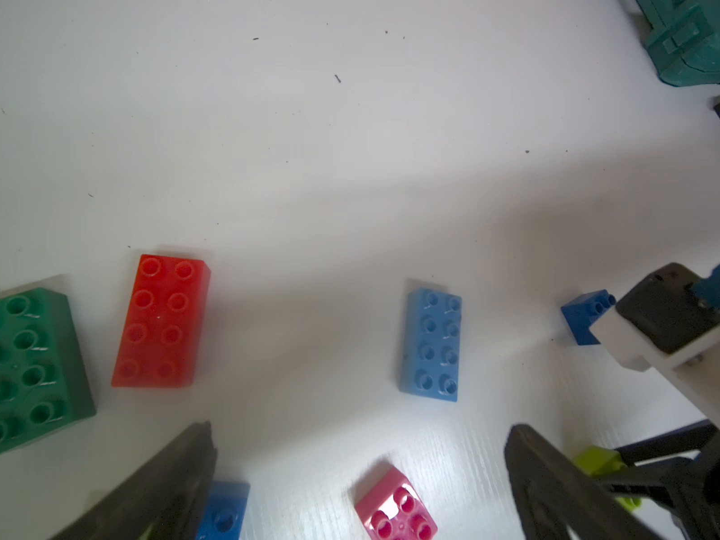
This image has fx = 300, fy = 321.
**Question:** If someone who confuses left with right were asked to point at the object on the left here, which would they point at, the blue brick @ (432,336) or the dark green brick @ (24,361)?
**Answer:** The blue brick

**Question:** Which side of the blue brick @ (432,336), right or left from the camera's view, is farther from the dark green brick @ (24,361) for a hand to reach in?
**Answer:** Right

